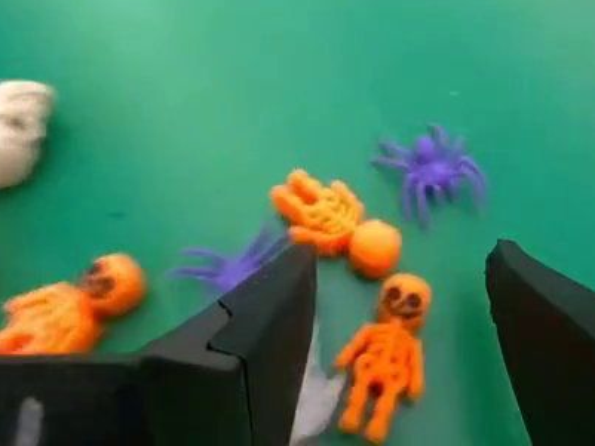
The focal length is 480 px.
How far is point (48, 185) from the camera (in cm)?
13.3
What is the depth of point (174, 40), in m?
0.168
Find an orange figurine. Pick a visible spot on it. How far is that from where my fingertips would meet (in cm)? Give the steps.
Where the fingertips would meet: at (404, 262), depth ~ 10.9 cm
Orange figurine: at (382, 354), depth ~ 10.6 cm
Ahead = object depth - fingertip depth = 10.6 - 10.9 = -0.3 cm
Right of the fingertips ~ -0.5 cm
Down from the fingertips ~ 2.0 cm
Total distance = sqrt(ahead**2 + right**2 + down**2) = sqrt((-0.3)**2 + (-0.5)**2 + 2.0**2) = 2.1 cm
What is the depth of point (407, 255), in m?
0.124
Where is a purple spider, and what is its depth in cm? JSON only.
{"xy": [435, 165], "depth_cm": 13.9}
